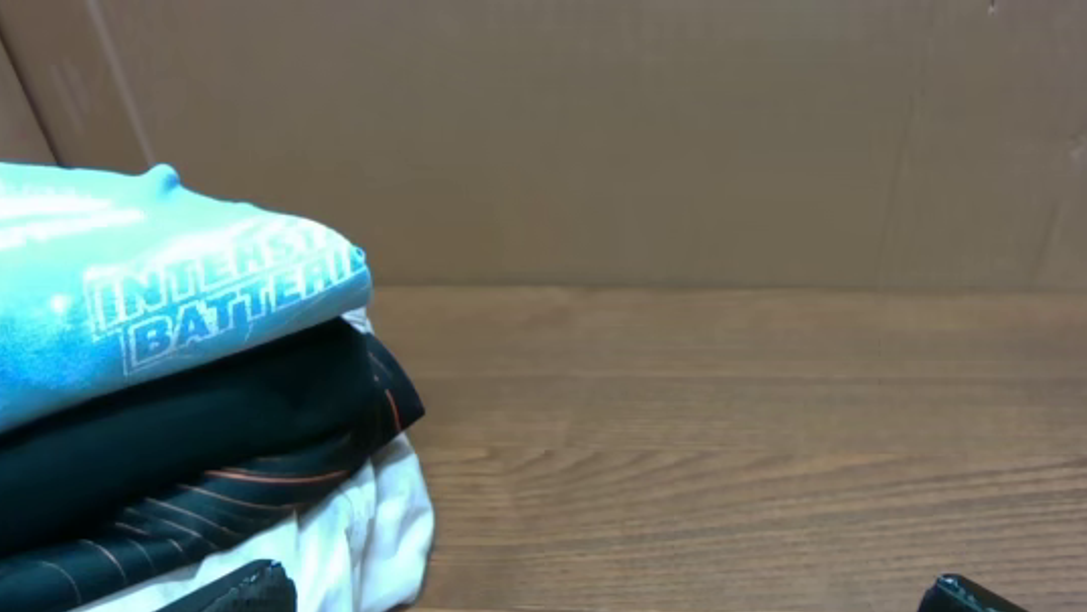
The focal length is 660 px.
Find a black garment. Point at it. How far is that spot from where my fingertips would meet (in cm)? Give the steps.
Where the fingertips would meet: at (604, 599), depth: about 9.5 cm
Black garment: at (247, 406), depth: about 25.5 cm
Ahead = object depth - fingertip depth = 25.5 - 9.5 = 16.0 cm
Right of the fingertips: about -14.1 cm
Down from the fingertips: about -1.8 cm
Straight-line distance = sqrt(ahead^2 + right^2 + down^2) = sqrt(16.0^2 + (-14.1)^2 + (-1.8)^2) = 21.4 cm
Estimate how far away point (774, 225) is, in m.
0.588
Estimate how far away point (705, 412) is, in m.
0.441
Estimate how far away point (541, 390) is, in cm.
46.8
